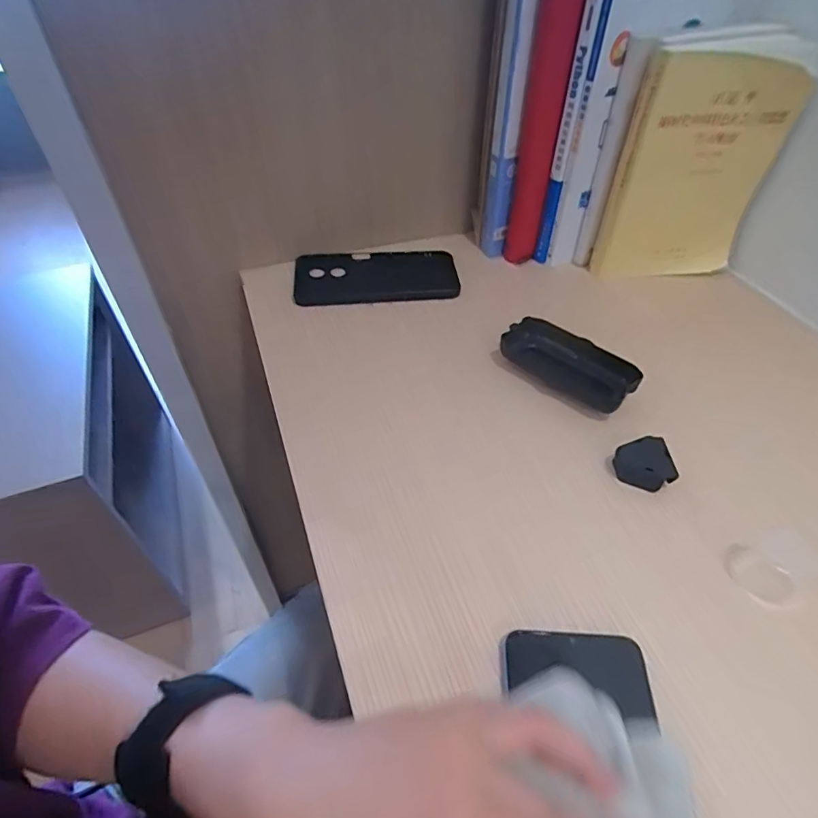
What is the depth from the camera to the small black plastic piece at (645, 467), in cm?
36.2
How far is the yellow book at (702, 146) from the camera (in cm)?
47.5
